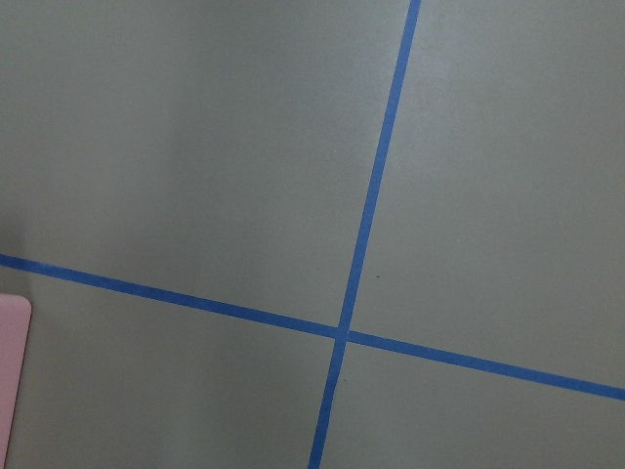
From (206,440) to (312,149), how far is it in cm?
27.1

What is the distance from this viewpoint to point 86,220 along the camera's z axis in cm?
40.2

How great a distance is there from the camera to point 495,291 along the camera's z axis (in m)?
0.41

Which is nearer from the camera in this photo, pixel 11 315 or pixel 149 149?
pixel 11 315

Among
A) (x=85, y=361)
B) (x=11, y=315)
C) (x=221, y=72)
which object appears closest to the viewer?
(x=11, y=315)

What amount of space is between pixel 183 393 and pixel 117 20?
1.138 ft

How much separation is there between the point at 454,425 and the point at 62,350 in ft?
1.14

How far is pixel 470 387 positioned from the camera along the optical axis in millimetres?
397

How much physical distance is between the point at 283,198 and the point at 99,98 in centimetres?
19.4

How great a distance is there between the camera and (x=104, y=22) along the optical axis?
0.42 m

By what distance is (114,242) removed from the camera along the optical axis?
1.315 feet

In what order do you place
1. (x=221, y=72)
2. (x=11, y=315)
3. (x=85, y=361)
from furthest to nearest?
(x=221, y=72), (x=85, y=361), (x=11, y=315)

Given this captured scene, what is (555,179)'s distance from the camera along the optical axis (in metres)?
0.42

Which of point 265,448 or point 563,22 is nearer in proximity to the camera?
point 265,448

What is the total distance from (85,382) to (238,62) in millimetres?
317

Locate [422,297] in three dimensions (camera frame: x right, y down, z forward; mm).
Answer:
(98, 58, 404)

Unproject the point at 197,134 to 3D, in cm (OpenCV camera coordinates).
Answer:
(-10.5, -9.0, 41.3)

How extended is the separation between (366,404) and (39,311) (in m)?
0.30

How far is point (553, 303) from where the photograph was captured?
0.41m

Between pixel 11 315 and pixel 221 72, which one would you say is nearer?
pixel 11 315

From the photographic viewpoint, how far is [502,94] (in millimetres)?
425

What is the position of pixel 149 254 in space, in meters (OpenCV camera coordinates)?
(-0.145, 0.019, 0.401)

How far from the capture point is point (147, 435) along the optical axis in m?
0.39
